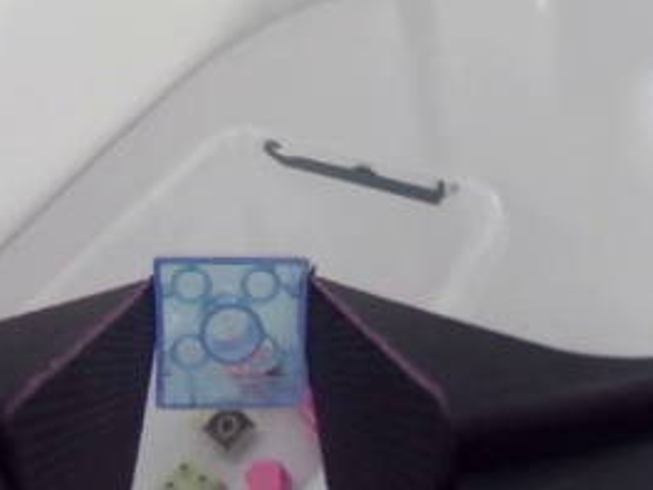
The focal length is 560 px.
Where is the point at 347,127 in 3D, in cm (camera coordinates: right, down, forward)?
(2.5, -13.2, 62.5)

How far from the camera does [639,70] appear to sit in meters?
0.60

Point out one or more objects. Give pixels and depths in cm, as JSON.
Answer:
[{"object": "blue brick", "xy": [231, 335], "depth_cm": 10.7}]

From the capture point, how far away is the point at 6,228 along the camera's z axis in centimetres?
59.1

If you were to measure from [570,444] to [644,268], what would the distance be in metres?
0.44

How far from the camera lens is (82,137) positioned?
0.66 meters

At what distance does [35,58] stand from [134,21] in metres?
0.17

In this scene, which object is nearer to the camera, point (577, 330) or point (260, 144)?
point (260, 144)

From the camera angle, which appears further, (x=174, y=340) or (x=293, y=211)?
(x=293, y=211)

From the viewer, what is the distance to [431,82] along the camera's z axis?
2.157 feet

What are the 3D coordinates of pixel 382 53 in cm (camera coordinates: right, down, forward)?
(8.1, -25.7, 73.2)

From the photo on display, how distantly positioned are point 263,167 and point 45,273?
33.1cm

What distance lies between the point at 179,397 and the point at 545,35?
735mm

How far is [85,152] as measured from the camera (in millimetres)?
671

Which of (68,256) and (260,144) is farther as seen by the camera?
(68,256)

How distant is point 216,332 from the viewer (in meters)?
0.11

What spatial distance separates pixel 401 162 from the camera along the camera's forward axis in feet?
1.87

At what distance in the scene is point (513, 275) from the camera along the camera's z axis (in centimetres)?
44.6
